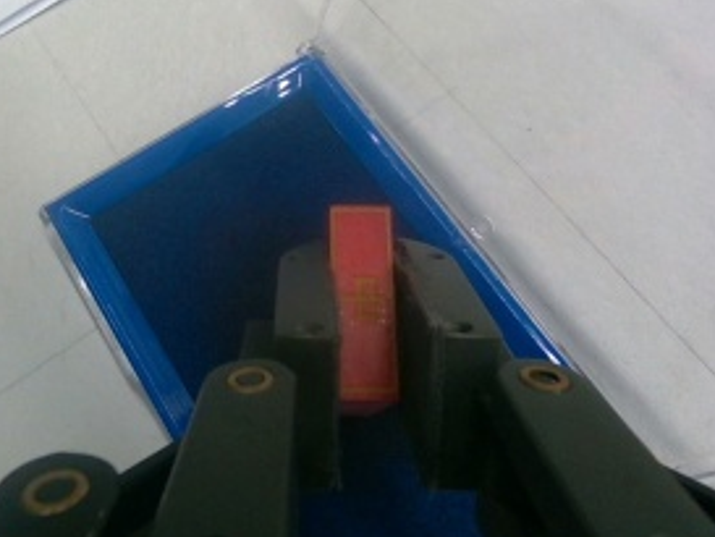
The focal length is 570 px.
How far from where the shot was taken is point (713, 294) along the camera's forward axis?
0.156 m

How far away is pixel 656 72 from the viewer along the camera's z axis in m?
0.174

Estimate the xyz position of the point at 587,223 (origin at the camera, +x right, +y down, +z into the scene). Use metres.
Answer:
(0.062, -0.012, 0.160)

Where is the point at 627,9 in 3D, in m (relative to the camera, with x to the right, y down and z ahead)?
(0.083, -0.080, 0.181)

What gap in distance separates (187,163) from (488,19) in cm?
10.4

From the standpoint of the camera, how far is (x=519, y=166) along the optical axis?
16.4 centimetres

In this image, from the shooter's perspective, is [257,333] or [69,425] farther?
[69,425]

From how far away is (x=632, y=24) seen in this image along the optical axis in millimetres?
179

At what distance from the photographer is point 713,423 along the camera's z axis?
147 mm

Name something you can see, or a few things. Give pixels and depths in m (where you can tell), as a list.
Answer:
- blue box (153, 221): 0.139 m
- small red block (360, 299): 0.096 m
- clear lid (572, 87)

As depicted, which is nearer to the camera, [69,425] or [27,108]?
[69,425]

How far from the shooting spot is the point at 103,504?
0.177 ft

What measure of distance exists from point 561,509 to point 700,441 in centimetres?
11.2

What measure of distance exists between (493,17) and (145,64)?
109 millimetres

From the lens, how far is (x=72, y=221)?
0.449 ft

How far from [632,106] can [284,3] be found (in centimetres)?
11.0

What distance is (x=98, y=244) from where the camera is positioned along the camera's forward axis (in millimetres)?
136

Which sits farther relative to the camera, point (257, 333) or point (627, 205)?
point (627, 205)
